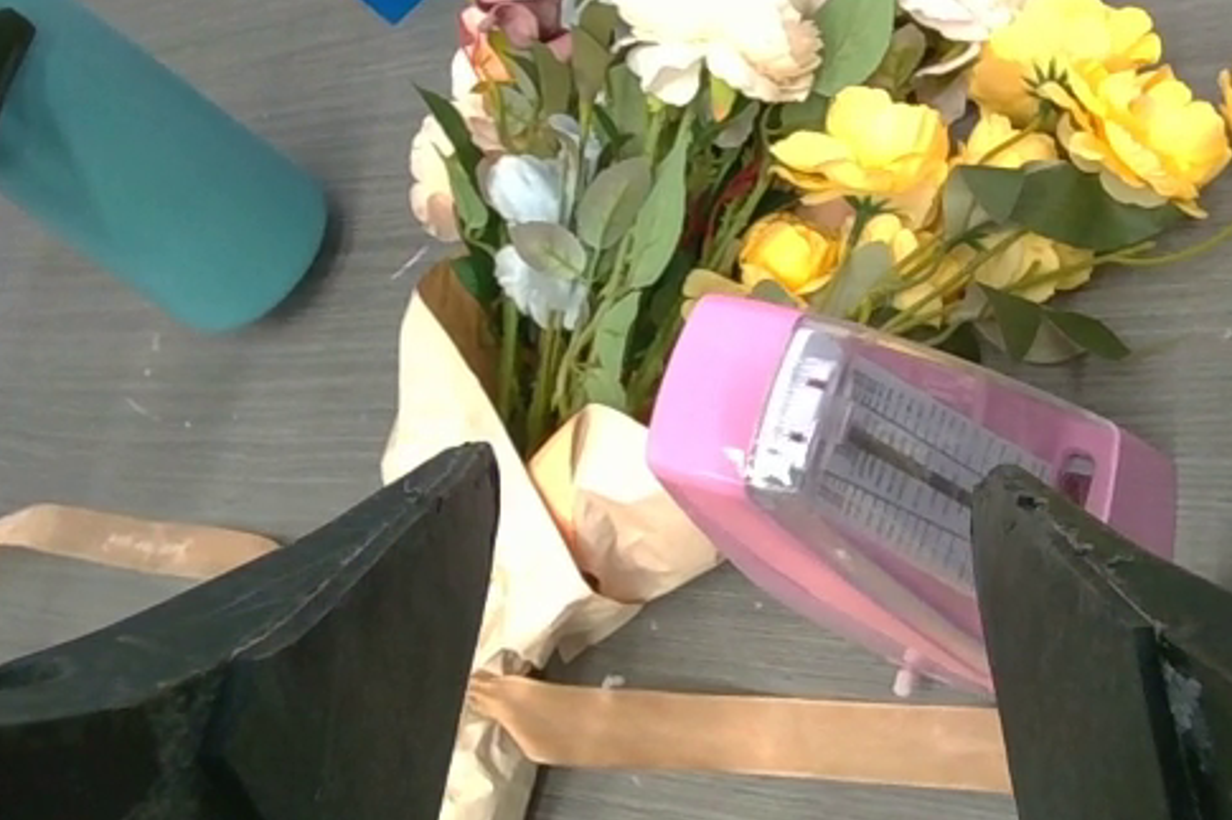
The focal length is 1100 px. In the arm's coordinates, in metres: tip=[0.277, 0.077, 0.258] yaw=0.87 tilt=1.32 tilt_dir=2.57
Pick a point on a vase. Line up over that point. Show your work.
Vase: pixel (128, 163)
Spot straight below the gripper: (1080, 674)
Error right in the image ≈ -0.358 m
Error up in the image ≈ 0.220 m
Image right, in the arm's axes = (cos(yaw), sin(yaw)) = (cos(0.87), sin(0.87)) = (0.645, 0.764)
Image up, in the arm's axes = (-sin(yaw), cos(yaw)) = (-0.764, 0.645)
Move = error right * image right + error up * image up = -0.358 * (0.645, 0.764) + 0.220 * (-0.764, 0.645) = (-0.399, -0.132) m
Target = tip + move = (0.277, 0.077) + (-0.399, -0.132) = (-0.122, -0.055) m
Distance to move = sqrt((-0.399)^2 + (-0.132)^2) = 0.420 m
Lined up before the move (within 0.02 m)? 0.420 >= 0.02, so no
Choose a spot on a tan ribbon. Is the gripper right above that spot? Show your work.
Tan ribbon: pixel (605, 729)
Spot straight below the gripper: (1080, 674)
Error right in the image ≈ -0.151 m
Error up in the image ≈ -0.015 m
Image right, in the arm's axes = (cos(yaw), sin(yaw)) = (cos(0.87), sin(0.87)) = (0.645, 0.764)
Image up, in the arm's axes = (-sin(yaw), cos(yaw)) = (-0.764, 0.645)
Move = error right * image right + error up * image up = -0.151 * (0.645, 0.764) + (-0.015) * (-0.764, 0.645) = (-0.086, -0.125) m
Target = tip + move = (0.277, 0.077) + (-0.086, -0.125) = (0.191, -0.048) m
Distance to move = sqrt((-0.086)^2 + (-0.125)^2) = 0.152 m
Lined up (within 0.02 m)? 0.152 >= 0.02, so no
